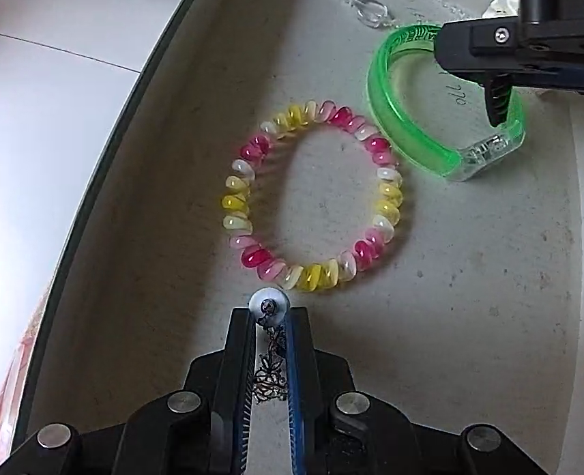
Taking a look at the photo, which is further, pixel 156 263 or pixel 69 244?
pixel 156 263

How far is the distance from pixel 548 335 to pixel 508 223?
0.176ft

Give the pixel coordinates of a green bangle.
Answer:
(404, 115)

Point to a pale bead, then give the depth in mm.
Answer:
(271,299), 120 mm

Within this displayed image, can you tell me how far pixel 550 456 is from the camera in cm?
14.4

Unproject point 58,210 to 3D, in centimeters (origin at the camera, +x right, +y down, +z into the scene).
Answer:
(-43.6, -4.6, 70.1)

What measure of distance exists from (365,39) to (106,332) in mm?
167

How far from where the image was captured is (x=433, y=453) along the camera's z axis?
7.1 centimetres

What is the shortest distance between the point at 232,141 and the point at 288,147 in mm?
21

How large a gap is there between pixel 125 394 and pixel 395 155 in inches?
5.32

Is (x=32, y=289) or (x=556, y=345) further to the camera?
(x=32, y=289)

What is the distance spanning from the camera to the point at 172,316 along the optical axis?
13.5 centimetres

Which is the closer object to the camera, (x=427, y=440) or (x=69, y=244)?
(x=427, y=440)

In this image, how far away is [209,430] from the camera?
76 millimetres

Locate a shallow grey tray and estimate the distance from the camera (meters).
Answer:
[136, 105], 0.122 meters

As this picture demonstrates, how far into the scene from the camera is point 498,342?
6.01 inches

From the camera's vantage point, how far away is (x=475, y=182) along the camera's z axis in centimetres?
17.0

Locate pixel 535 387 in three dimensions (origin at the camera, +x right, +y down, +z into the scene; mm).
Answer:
(104, 65, 151)

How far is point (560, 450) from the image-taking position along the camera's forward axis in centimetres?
14.6

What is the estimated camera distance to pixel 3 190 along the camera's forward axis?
2.260 ft
